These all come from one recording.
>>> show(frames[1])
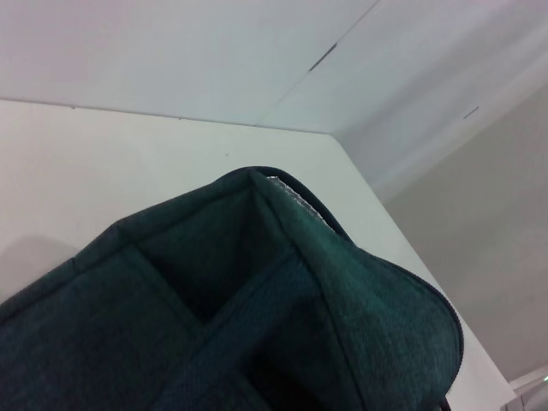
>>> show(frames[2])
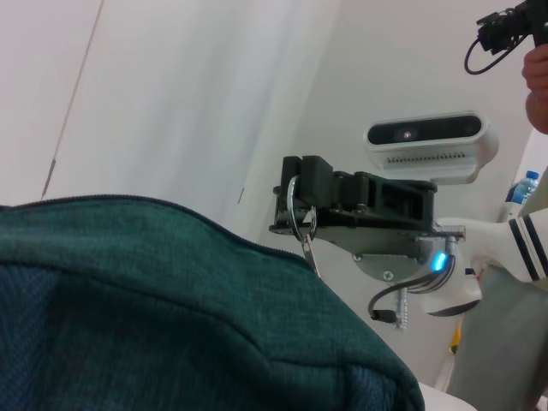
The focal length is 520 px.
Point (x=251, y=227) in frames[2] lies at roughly 131.4 centimetres from the camera.
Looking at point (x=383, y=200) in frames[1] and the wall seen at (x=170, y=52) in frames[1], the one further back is point (x=383, y=200) in frames[1].
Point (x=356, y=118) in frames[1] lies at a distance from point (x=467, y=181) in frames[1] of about 63.4 centimetres.
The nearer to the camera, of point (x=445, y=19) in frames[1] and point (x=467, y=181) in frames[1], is point (x=445, y=19) in frames[1].
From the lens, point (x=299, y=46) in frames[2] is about 116.5 centimetres away.
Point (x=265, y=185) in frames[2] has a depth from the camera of 129.6 centimetres.
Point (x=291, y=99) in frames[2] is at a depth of 124.7 centimetres.
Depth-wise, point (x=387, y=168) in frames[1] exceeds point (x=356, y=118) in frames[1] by 35.4 centimetres.
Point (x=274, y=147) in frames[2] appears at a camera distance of 125.5 centimetres.
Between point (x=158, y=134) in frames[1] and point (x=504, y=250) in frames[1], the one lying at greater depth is point (x=504, y=250) in frames[1].
